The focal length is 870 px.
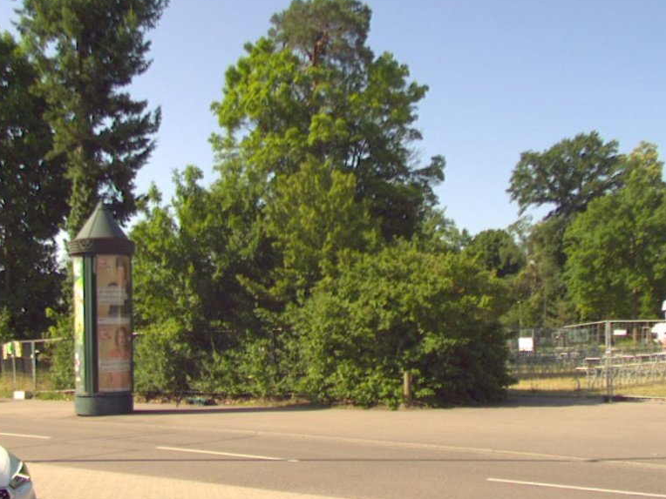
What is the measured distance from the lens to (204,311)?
25.7 meters

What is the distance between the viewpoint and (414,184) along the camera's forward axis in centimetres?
5178

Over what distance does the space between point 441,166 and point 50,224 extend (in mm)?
22061

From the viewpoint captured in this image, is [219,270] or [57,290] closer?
[219,270]

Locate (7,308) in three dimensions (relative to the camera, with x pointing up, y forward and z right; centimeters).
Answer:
(-246, 3682, -1428)

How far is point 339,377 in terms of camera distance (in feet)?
73.1

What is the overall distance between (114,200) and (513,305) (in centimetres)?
1807

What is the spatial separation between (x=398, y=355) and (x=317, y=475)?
36.3ft

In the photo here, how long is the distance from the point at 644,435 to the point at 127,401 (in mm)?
12172

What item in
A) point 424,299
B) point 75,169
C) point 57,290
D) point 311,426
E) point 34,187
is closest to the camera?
point 311,426

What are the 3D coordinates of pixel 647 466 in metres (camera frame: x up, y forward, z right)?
(-3.03, 12.82, 4.46)

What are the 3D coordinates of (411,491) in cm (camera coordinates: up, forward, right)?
(-264, 974, 88)

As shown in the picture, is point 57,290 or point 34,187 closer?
point 34,187

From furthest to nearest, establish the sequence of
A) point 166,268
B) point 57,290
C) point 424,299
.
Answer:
point 57,290
point 166,268
point 424,299

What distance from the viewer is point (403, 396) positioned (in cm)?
2145

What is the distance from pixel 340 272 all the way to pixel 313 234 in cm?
197

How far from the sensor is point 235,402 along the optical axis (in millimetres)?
24426

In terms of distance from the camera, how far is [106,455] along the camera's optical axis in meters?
13.2

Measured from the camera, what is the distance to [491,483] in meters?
10.6

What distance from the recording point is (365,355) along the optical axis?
22.2 metres

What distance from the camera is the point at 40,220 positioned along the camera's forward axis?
1448 inches

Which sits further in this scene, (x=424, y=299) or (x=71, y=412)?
(x=71, y=412)

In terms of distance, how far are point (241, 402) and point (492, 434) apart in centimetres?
960
